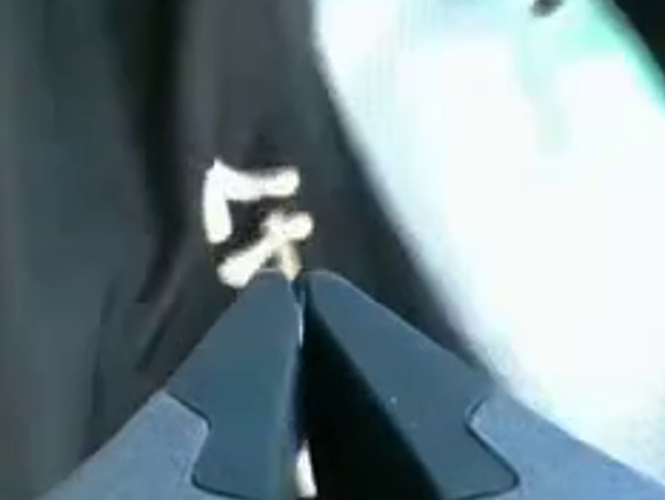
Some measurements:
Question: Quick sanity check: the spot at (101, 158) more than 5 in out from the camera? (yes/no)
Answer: yes

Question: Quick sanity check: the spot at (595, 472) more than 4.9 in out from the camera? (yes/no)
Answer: no

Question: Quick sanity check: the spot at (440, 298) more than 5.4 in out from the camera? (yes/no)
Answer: yes

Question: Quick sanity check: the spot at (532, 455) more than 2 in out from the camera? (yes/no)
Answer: yes

